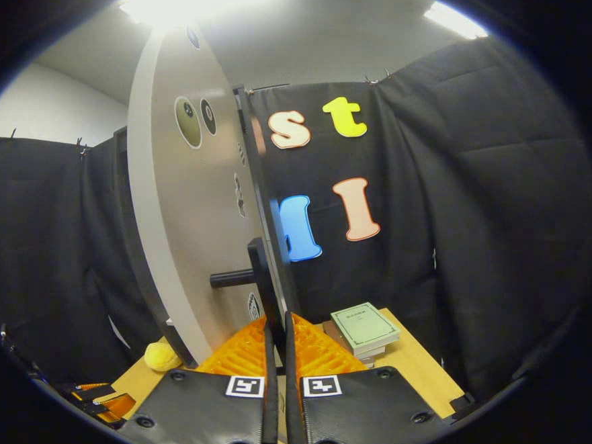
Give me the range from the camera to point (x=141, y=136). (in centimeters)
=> 8.4 centimeters
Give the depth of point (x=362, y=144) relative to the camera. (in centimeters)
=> 95.9 centimeters
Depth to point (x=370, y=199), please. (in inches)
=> 37.3 inches
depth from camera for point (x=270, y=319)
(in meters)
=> 0.117 meters
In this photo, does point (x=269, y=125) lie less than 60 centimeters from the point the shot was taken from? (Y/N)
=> N
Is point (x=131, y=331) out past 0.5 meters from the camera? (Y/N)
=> Y
